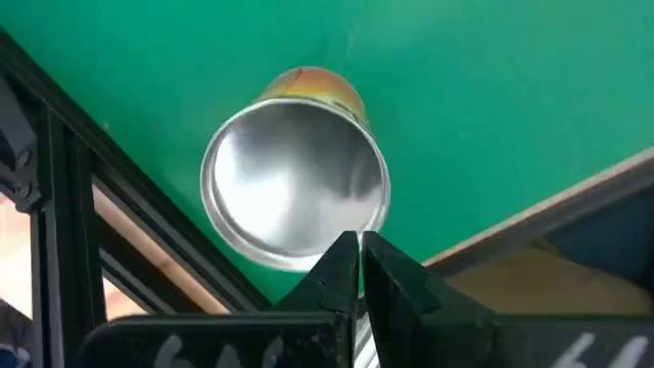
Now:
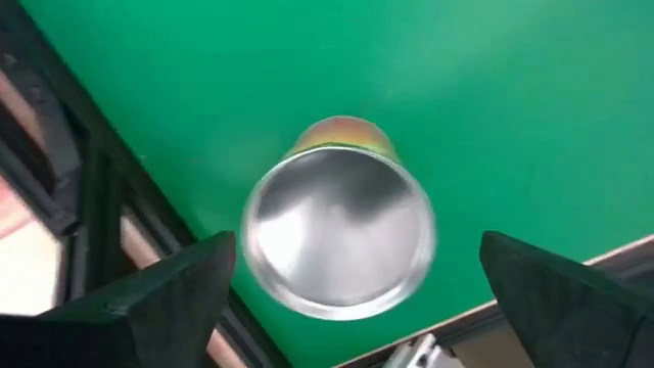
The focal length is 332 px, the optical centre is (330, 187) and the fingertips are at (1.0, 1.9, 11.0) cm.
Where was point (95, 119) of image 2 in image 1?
[47, 88]
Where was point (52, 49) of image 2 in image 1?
out of view
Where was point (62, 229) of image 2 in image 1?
[29, 207]
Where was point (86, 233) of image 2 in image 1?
[53, 210]
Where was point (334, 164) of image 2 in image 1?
[285, 119]
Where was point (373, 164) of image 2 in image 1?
[326, 116]
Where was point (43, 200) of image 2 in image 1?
[9, 179]
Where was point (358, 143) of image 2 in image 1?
[310, 95]
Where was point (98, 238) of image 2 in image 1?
[67, 215]
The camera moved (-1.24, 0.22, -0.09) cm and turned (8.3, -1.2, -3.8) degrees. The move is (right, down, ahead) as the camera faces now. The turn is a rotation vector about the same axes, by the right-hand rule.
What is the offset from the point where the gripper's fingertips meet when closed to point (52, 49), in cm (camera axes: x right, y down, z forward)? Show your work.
Same point in image 1: out of view, so can't triangulate
Estimated depth ≈ 19.1 cm
Right of the camera ≈ -16.2 cm
Down from the camera ≈ -8.0 cm
From the fingertips = (right, down, depth) - fingertips = (-16.2, -8.0, 19.1) - (1.0, 1.9, 11.0) = (-17.2, -9.9, 8.1) cm
Between the fingers? no
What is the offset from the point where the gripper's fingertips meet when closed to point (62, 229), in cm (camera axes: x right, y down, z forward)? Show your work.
Same point in image 1: (29, 207)
Lens distortion: small
Corrected for the turn = (29, 207) rotated by (-8.3, 1.2, 3.8) degrees = (35, 235)
Parallax in x = 35 - 62 = -27 px
Pixels from centre = 35 - 330 = -295 px
Depth = (focal length × move right - pixels from centre × move ahead) / parallax = (332 × (-1.24) - (-295) × (-0.09)) / (-27) = (-411.68 - 26.55) / (-27) = -438.23 / (-27) = 16.2 cm
Right of the camera = (x - centre x) × depth / focal length = (62 - 330) × 16.2 / 332 = -13.1 cm
Down from the camera = (y - centre y) × depth / focal length = (229 - 187) × 16.2 / 332 = 2.0 cm
From the fingertips = (right, down, depth) - fingertips = (-13.1, 2.0, 16.2) - (1.0, 1.9, 11.0) = (-14.1, 0.1, 5.2) cm
Between the fingers? no
